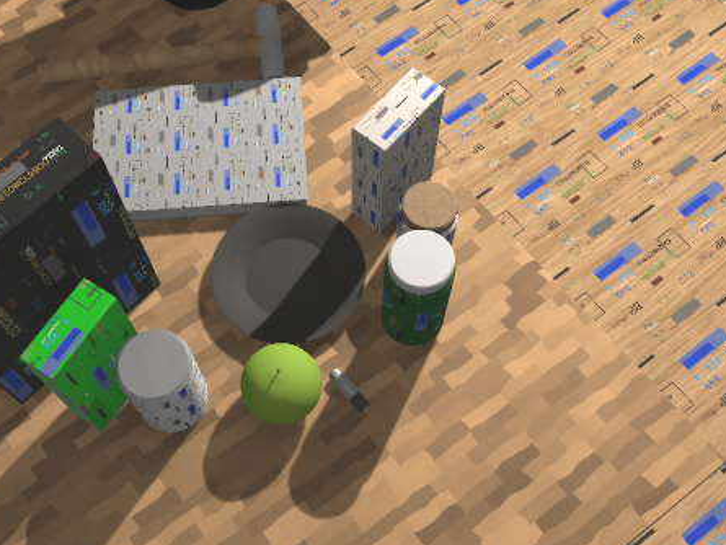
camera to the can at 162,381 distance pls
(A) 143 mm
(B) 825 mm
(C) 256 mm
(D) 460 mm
(B) 825 mm
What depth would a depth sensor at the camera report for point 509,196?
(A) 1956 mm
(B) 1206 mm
(A) 1956 mm
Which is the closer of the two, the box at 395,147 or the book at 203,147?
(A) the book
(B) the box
(B) the box
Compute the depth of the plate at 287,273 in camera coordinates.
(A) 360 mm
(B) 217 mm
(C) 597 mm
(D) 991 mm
(D) 991 mm
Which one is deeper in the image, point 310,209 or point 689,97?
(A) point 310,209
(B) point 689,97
(B) point 689,97
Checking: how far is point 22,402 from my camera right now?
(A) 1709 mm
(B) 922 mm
(B) 922 mm
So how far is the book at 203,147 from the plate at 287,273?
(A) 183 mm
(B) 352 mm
(A) 183 mm
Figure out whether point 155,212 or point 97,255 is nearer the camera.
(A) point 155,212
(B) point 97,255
(B) point 97,255
